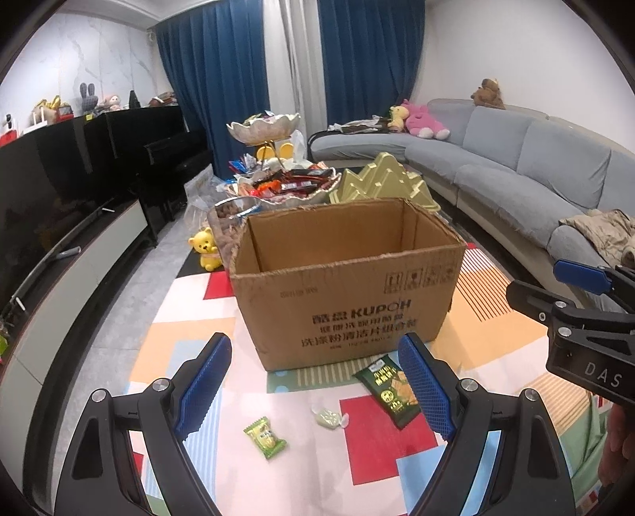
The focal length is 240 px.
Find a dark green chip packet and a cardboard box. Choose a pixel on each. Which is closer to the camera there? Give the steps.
Dark green chip packet: pixel (382, 377), depth ≈ 25.6 cm
Cardboard box: pixel (329, 283), depth ≈ 20.9 cm
Comparison: 20.9 < 25.6
Closer to the camera: cardboard box
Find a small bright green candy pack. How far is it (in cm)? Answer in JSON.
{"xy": [261, 434], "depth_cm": 21.0}
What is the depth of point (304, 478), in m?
0.178
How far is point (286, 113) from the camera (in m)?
2.114
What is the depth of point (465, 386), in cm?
6.9
